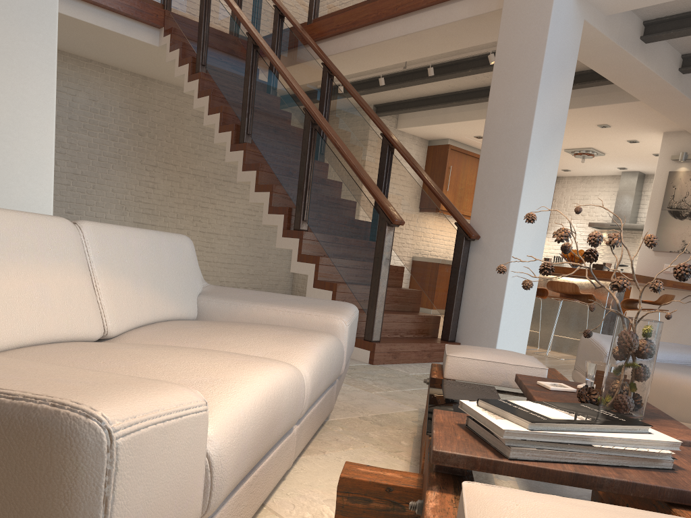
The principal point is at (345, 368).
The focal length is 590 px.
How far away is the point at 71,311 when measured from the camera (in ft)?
5.69

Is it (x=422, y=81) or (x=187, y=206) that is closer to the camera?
(x=422, y=81)

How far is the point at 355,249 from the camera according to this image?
446 cm

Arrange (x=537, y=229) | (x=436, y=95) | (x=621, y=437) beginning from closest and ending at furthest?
1. (x=621, y=437)
2. (x=537, y=229)
3. (x=436, y=95)

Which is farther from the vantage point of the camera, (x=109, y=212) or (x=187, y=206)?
(x=187, y=206)

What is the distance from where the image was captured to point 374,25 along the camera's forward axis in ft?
19.2

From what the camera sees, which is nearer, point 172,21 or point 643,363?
point 643,363

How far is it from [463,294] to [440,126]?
481cm

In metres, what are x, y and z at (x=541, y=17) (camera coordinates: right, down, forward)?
(1.43, -2.56, 4.29)

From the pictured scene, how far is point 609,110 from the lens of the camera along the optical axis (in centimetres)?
695

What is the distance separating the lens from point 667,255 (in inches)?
299

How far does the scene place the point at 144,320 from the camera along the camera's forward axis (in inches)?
84.9

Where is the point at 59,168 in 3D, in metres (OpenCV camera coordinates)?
(-3.70, -2.59, 7.60)

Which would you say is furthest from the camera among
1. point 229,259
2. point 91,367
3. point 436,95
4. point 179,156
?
point 229,259

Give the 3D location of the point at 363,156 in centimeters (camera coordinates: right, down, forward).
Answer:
(17, -203, 565)

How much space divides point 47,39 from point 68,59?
6.26m

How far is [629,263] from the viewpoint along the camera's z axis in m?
10.6

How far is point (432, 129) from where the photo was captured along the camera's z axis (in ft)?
29.2

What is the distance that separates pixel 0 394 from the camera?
713 mm

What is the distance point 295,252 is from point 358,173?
0.92m

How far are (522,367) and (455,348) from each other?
32cm

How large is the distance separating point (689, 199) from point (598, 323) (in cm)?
261

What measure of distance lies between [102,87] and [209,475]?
8244 mm
